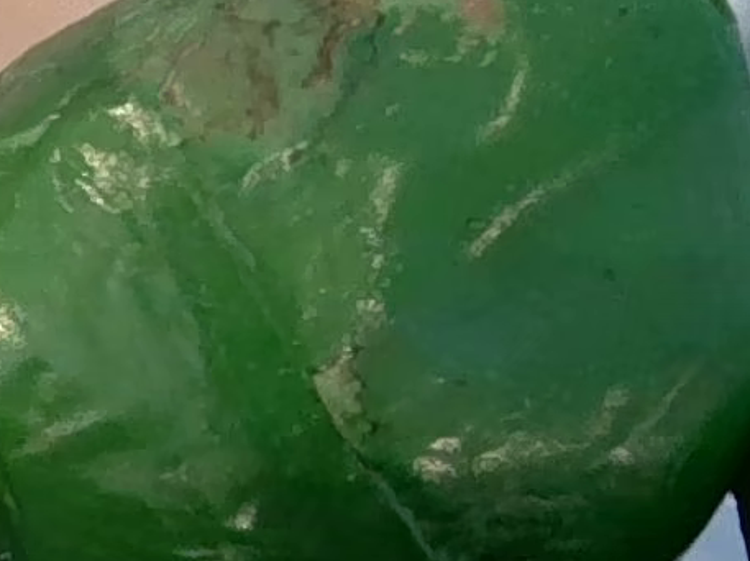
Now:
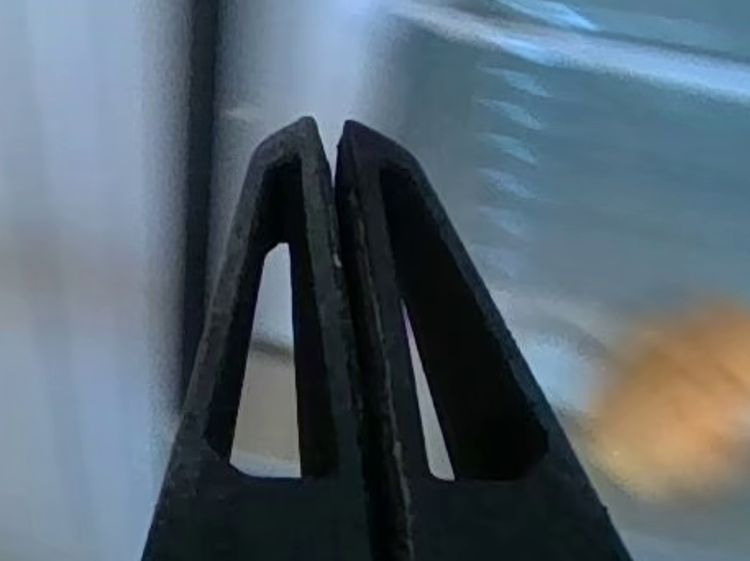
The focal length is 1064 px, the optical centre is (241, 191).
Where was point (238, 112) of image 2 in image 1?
out of view
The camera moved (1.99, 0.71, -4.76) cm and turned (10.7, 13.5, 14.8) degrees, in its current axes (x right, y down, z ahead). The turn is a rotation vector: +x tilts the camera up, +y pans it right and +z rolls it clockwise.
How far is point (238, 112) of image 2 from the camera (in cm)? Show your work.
Match in image 1: out of view, so can't triangulate
Estimated depth ≈ 49.8 cm
